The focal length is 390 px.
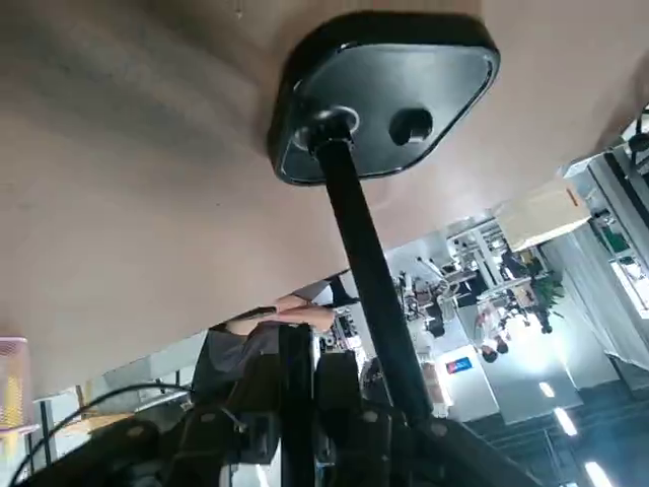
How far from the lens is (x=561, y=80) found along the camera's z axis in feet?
0.962

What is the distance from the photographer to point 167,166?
233 mm

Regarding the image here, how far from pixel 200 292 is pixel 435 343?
5708 millimetres

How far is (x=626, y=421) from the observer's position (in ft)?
16.308

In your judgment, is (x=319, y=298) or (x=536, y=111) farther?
(x=319, y=298)

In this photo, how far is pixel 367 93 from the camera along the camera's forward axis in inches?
8.05

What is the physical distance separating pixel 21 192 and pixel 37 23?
0.111 meters

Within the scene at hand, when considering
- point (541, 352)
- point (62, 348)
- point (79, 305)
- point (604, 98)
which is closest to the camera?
point (604, 98)

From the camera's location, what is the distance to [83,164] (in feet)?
0.678

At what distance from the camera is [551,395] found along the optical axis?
5.513 metres

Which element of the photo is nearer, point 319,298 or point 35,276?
point 35,276

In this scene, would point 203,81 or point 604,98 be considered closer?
point 203,81

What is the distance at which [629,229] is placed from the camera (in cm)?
48.7

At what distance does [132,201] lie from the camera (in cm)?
25.4

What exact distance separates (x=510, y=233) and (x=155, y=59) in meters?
2.106

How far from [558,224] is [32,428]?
82.65 inches

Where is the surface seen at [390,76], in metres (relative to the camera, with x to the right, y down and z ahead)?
(0.032, -0.086, 0.197)

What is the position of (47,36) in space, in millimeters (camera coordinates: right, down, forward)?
(-100, -75, 139)

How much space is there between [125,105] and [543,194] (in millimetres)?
2162

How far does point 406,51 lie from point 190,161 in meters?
0.137

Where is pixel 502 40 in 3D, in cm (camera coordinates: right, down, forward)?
(10.1, -12.0, 22.5)

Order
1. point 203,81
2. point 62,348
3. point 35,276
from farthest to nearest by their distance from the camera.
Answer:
1. point 62,348
2. point 35,276
3. point 203,81

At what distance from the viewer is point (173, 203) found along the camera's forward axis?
10.82 inches
